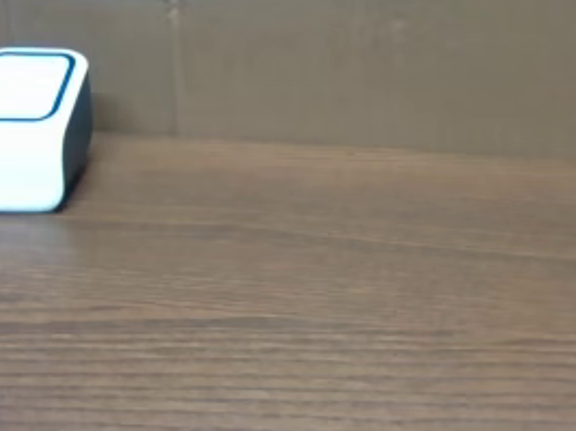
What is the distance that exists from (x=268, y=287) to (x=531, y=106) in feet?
0.99

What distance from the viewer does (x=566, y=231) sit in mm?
505

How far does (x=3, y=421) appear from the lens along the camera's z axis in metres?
0.34

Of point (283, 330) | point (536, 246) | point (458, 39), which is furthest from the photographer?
point (458, 39)

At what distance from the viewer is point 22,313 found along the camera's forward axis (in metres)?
0.42

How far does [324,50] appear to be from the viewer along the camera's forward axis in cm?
59.4

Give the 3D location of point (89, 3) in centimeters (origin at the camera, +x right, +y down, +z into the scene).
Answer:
(-17.1, -18.4, 60.3)

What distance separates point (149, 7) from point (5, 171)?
0.638 ft

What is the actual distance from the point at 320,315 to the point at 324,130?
25.5 cm

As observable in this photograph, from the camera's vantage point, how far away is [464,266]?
464 millimetres

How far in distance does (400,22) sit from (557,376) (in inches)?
12.68

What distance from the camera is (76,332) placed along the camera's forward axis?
402mm

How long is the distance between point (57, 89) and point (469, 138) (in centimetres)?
34.7

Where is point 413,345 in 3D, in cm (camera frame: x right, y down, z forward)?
(7.0, 7.2, 39.4)

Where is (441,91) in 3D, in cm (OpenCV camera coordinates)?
(13.4, -10.8, 59.8)

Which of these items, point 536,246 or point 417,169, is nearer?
point 536,246

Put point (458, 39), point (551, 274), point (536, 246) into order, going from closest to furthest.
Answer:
point (551, 274), point (536, 246), point (458, 39)

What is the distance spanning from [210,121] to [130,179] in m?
0.11

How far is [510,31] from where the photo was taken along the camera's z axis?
0.56 meters

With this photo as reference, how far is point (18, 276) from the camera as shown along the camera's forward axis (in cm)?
45.1

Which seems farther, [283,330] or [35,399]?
[283,330]

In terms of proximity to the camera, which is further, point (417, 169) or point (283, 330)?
point (417, 169)

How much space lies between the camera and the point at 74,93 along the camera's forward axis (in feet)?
1.73
